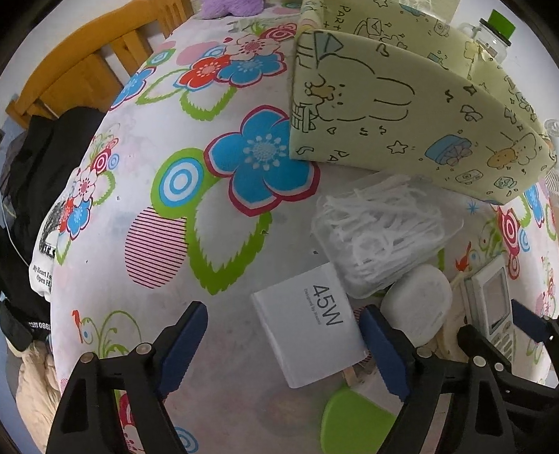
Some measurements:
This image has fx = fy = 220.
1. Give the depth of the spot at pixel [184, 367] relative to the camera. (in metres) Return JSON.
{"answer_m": 0.07}
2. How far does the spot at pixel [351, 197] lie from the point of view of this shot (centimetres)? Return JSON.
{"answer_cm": 12}
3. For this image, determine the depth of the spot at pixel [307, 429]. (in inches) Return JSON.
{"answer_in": 4}
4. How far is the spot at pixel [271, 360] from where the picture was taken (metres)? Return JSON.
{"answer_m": 0.12}
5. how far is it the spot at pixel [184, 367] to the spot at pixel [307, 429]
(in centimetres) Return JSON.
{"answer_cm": 10}
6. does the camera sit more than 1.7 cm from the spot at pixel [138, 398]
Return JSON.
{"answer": true}
